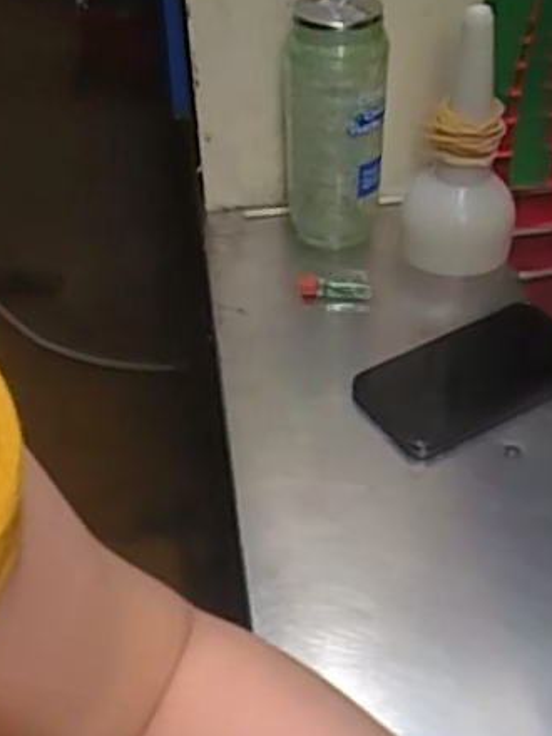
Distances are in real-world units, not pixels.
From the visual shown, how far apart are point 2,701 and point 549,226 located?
0.72m

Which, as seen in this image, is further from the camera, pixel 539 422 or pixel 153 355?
pixel 153 355

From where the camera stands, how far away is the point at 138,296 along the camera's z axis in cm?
191.3

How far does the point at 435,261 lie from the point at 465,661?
0.33 meters

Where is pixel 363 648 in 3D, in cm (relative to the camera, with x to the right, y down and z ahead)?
(4.7, 14.9, 49.5)

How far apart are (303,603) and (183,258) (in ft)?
4.71

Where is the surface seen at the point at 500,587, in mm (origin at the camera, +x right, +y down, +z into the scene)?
(126, 123, 522)

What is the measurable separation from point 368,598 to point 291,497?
8.3 centimetres

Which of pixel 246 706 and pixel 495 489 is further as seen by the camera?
pixel 495 489

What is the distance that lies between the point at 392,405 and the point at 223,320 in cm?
17.8

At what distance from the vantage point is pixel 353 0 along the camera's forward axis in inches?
25.48

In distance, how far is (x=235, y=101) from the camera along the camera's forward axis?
712mm

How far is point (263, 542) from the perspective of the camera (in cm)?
54.2

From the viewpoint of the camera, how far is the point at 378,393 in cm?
78.1

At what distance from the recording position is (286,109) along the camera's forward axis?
69.2 cm

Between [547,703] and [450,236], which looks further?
[450,236]

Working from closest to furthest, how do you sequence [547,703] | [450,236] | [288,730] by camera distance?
[288,730] < [547,703] < [450,236]

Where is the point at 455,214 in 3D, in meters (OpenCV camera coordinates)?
(0.135, -0.115, 0.704)

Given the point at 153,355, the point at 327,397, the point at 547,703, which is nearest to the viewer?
the point at 547,703

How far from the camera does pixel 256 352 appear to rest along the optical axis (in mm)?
671

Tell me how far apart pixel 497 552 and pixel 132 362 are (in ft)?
4.24

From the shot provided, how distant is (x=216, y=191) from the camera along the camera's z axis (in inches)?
31.02

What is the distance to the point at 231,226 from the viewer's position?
78.9 centimetres
